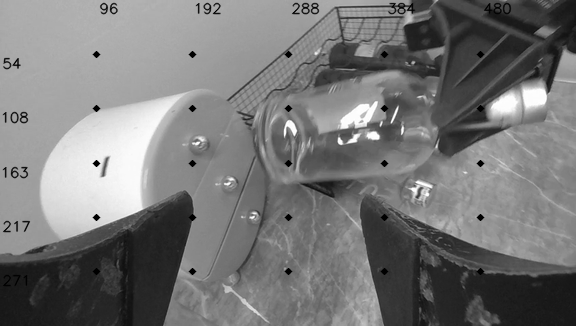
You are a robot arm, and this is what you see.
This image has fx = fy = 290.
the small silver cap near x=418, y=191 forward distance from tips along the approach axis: 0.130 m.
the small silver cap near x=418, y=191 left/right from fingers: 0.173 m to the right.
